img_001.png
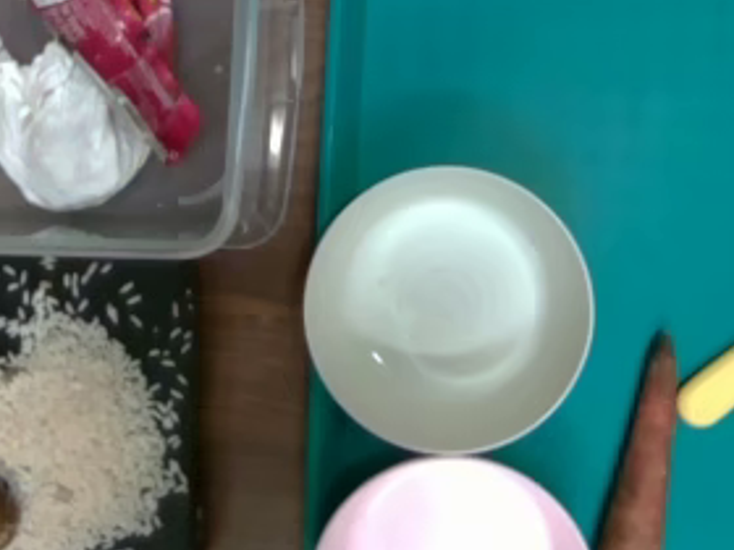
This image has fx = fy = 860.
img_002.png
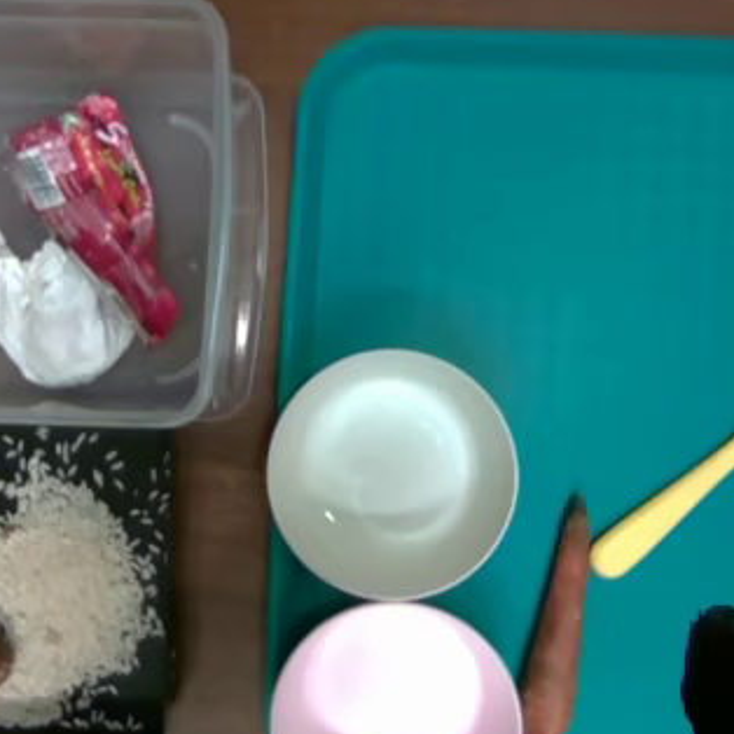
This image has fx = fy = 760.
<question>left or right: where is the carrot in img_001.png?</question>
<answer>Right.</answer>
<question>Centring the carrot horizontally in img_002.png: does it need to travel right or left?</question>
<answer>Left.</answer>
